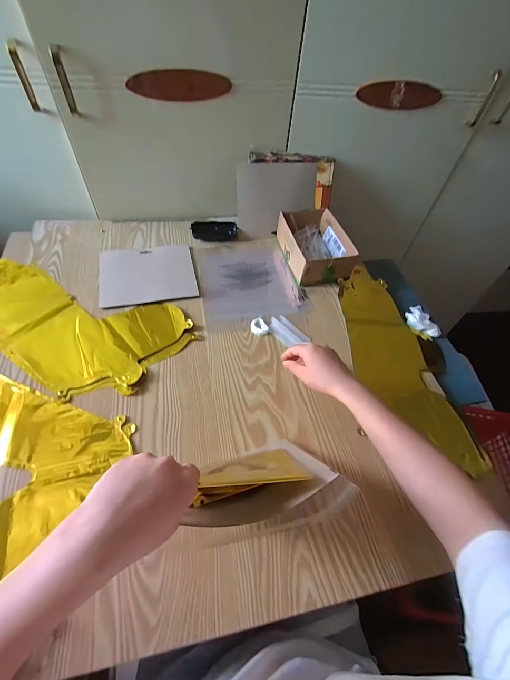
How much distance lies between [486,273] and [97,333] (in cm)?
164.6

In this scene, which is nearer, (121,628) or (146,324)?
(121,628)

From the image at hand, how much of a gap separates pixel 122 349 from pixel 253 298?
0.910ft

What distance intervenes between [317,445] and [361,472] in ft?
0.23

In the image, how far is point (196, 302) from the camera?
0.64 metres

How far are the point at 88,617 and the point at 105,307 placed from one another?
476 millimetres

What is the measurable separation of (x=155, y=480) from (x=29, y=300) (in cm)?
55.0

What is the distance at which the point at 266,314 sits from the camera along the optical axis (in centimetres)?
63.1

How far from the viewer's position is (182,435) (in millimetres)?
470

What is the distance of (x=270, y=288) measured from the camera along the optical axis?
67.7cm

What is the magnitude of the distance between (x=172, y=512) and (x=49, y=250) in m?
0.70

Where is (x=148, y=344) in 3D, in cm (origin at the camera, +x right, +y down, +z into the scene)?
(-19.3, 0.8, 56.1)

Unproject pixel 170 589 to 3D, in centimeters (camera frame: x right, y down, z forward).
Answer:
(-9.8, 29.1, 36.1)

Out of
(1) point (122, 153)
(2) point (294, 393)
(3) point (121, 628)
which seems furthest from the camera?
(1) point (122, 153)

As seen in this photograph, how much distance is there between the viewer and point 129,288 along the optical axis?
2.132 feet

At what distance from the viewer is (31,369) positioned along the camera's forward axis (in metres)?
0.52

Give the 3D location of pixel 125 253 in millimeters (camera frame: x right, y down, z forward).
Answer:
(-299, -199, 710)

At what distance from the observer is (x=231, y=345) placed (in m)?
0.58

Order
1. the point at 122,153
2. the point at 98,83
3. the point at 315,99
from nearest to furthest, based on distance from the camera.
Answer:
the point at 98,83, the point at 122,153, the point at 315,99

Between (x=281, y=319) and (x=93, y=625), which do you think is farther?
(x=281, y=319)

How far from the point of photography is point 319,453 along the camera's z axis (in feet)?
1.53

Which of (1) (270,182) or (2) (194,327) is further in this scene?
(1) (270,182)

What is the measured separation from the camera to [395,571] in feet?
1.28
